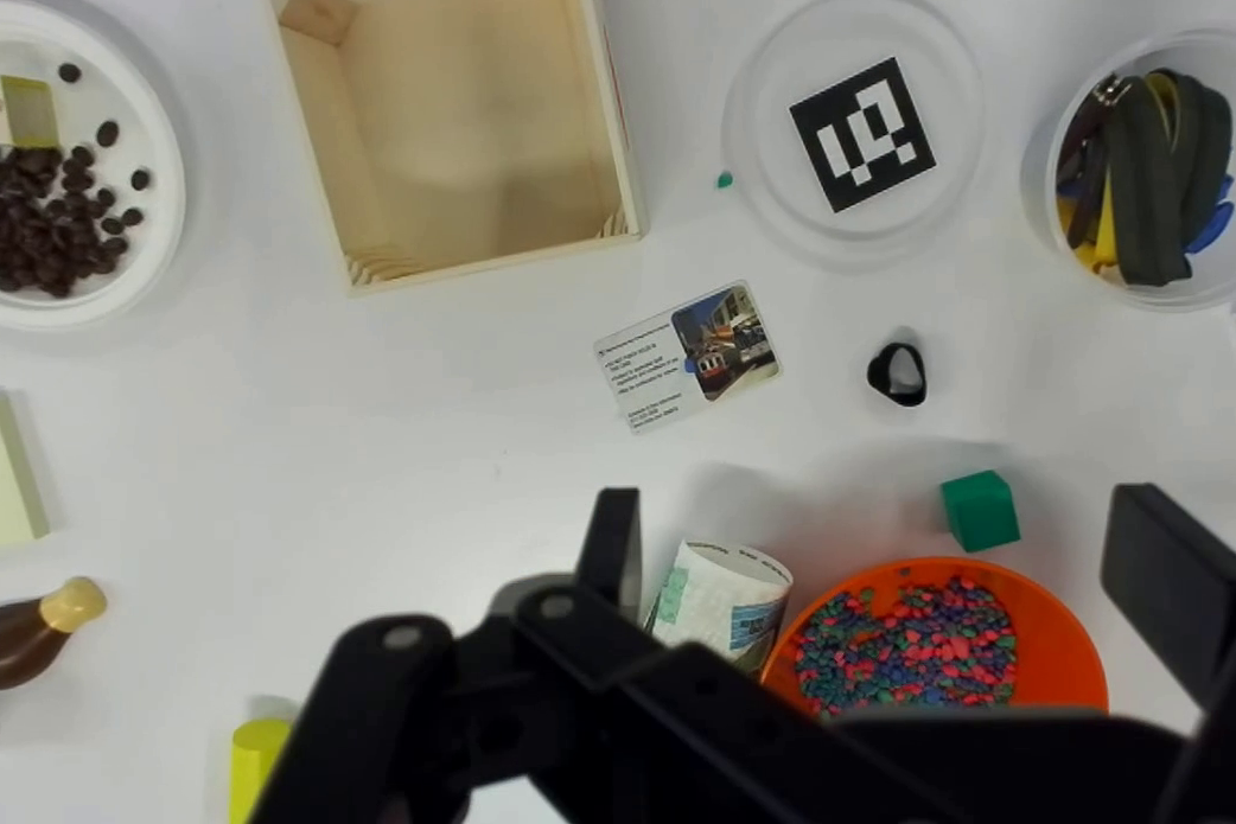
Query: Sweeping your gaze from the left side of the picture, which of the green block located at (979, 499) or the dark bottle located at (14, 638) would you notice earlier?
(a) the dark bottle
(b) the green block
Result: a
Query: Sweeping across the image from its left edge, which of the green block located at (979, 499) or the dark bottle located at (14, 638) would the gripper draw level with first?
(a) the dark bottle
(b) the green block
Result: a
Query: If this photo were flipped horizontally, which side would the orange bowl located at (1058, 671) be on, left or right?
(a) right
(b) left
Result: b
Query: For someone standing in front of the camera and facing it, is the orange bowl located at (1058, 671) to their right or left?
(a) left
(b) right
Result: a
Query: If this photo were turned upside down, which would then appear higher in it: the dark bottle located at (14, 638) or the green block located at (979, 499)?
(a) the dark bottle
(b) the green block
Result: a
